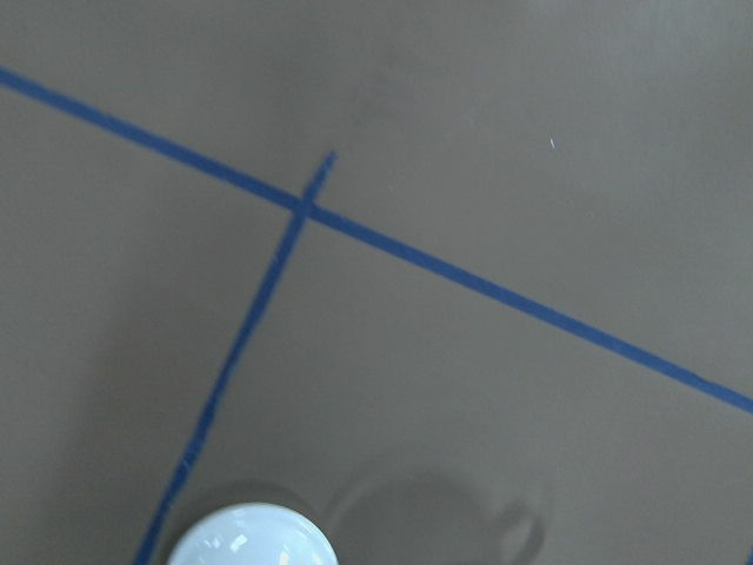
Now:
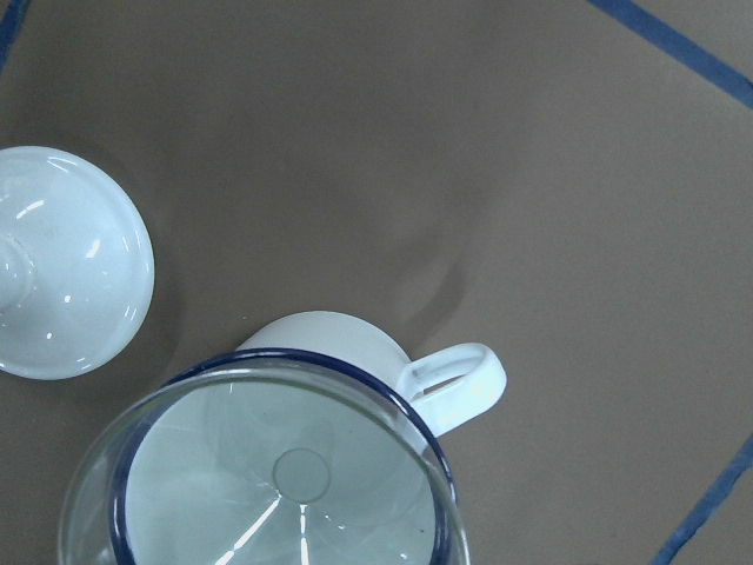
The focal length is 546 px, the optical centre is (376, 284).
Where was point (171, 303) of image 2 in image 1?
out of view
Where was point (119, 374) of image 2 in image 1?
out of view
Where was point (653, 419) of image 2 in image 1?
out of view
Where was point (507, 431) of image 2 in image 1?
out of view
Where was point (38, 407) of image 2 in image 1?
out of view
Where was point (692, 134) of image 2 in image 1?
[699, 453]
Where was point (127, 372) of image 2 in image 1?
out of view
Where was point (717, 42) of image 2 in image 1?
[701, 400]
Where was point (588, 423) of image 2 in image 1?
out of view
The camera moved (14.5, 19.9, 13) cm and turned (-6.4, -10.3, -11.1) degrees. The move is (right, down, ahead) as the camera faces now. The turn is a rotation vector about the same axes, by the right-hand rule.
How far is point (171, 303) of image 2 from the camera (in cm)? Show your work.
Match in image 1: out of view, so can't triangulate
Estimated depth ≈ 26.3 cm
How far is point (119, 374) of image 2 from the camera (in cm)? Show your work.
Match in image 1: out of view, so can't triangulate
Estimated depth ≈ 27.0 cm
